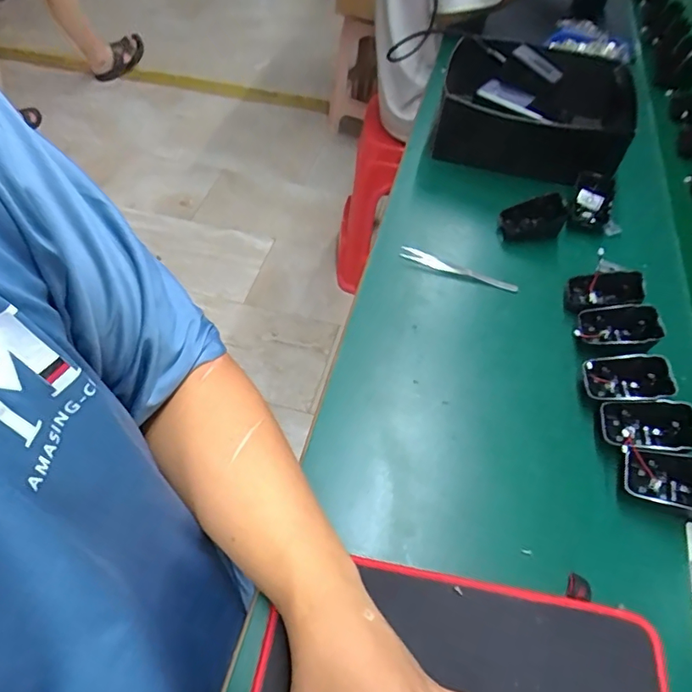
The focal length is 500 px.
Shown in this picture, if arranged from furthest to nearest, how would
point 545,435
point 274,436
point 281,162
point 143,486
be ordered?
point 281,162
point 545,435
point 274,436
point 143,486

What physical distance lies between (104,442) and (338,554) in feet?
0.561

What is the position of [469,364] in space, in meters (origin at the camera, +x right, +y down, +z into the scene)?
(0.119, 0.018, 0.480)

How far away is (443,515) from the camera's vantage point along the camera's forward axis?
1.294 feet

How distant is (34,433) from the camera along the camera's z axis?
0.219 m

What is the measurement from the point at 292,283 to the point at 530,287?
0.984 meters

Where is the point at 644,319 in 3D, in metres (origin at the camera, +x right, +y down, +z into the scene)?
(0.280, -0.025, 0.466)

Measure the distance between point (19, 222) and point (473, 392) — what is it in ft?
1.215

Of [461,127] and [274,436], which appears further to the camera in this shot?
[461,127]

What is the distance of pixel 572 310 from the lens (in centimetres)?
50.6

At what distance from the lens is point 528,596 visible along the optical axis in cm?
35.6

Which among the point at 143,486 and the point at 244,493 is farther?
the point at 244,493

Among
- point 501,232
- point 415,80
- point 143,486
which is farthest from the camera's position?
point 415,80

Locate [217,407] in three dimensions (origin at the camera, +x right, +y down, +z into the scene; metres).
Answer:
(-0.095, 0.045, 0.367)

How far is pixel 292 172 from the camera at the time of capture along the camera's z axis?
1.707 m

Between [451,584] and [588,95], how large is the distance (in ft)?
2.043

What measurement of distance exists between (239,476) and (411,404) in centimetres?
18.0

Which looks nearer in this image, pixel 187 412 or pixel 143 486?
pixel 143 486

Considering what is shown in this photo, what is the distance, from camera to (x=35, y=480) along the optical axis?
217mm

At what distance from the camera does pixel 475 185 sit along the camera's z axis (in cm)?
62.6

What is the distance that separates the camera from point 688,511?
1.229 feet

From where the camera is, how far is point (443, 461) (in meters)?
0.424

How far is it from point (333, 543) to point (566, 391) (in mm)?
261
